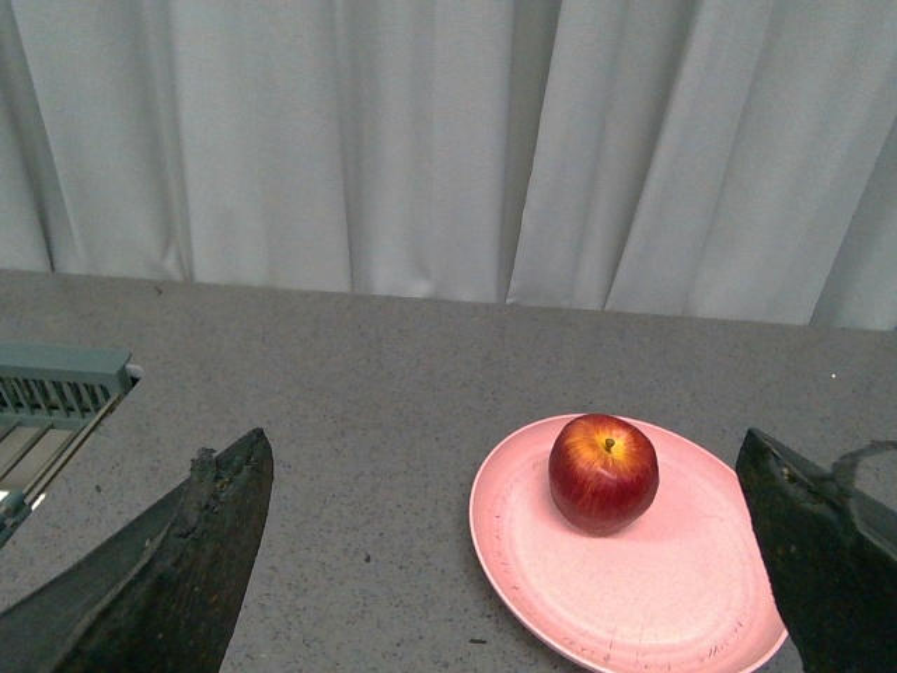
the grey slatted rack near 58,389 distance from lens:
564 millimetres
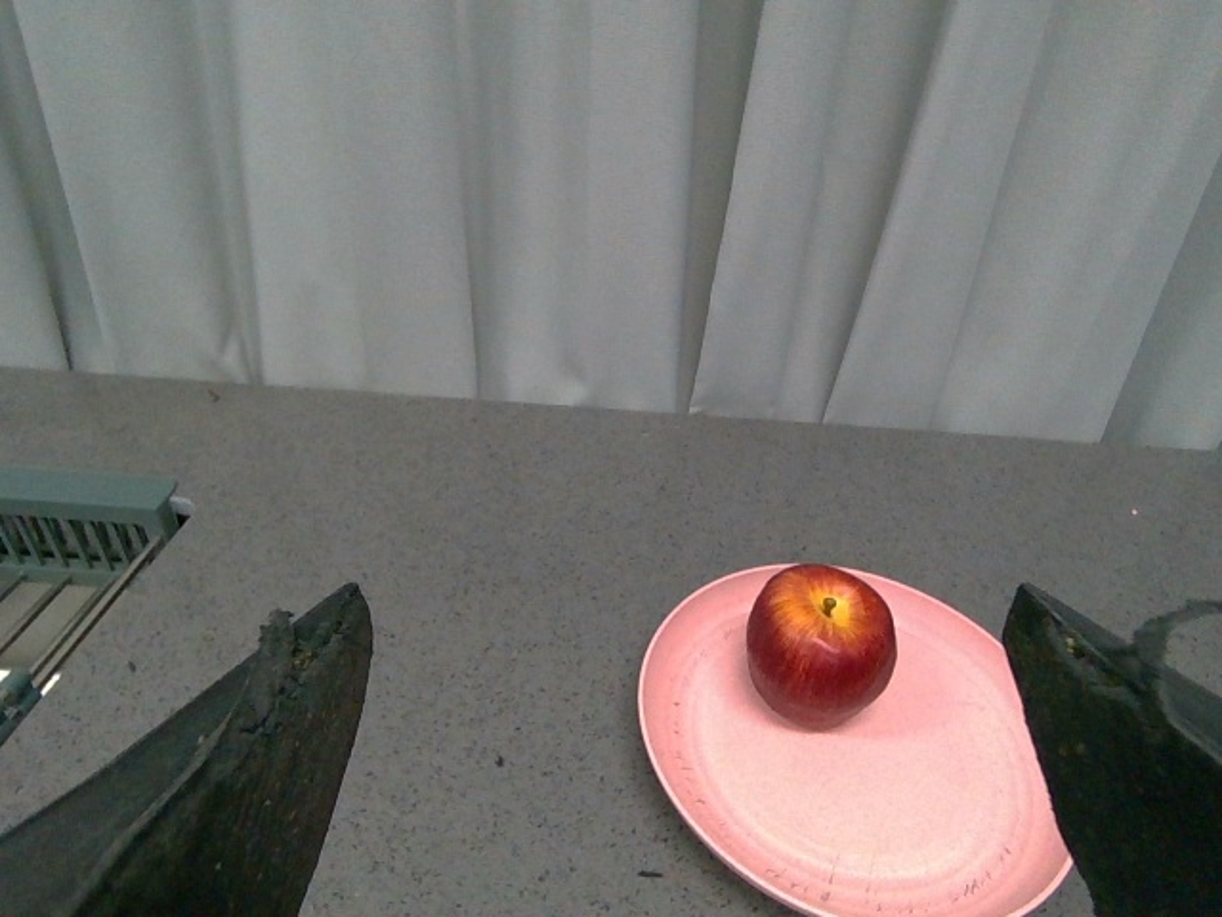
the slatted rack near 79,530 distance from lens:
563 millimetres
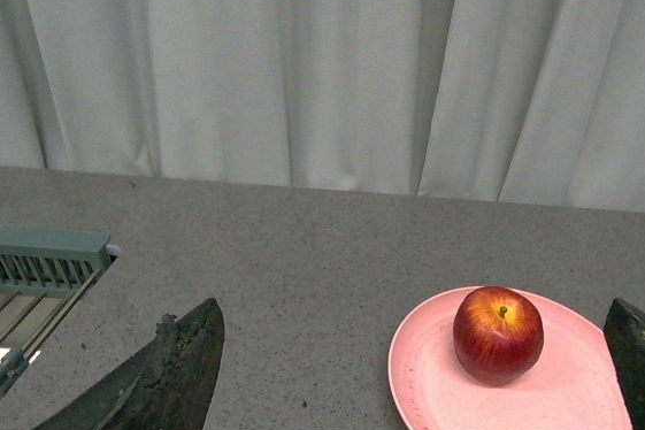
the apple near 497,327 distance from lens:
384 millimetres
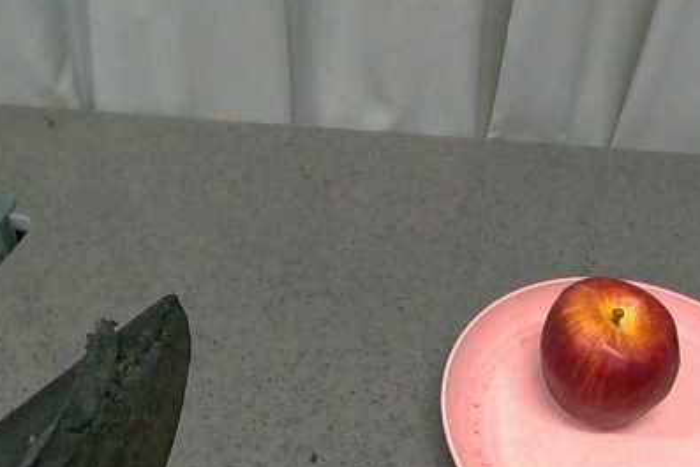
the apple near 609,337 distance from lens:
386 millimetres
